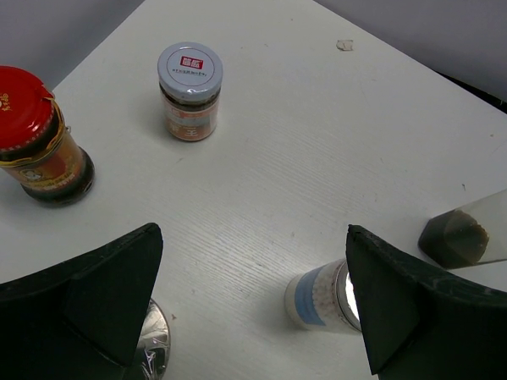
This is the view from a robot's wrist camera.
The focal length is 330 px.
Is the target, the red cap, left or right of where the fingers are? Left
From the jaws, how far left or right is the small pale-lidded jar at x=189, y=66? 0.067 meters to the left
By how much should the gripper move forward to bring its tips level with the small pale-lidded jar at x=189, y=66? 0.209 meters
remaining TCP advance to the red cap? 0.107 meters
